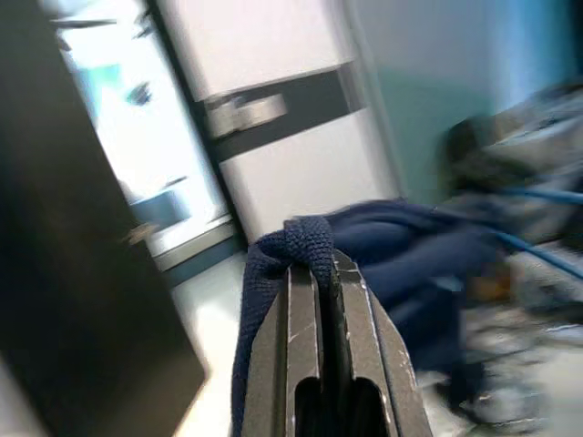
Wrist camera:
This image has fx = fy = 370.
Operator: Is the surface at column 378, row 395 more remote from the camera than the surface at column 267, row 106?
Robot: No.
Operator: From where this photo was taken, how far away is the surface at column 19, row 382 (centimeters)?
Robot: About 87.5 centimeters.
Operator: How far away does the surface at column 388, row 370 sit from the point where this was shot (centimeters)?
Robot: About 6.7 centimeters.
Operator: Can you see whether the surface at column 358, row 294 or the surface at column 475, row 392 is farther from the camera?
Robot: The surface at column 475, row 392.
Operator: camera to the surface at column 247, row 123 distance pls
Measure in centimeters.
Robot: About 113.3 centimeters.
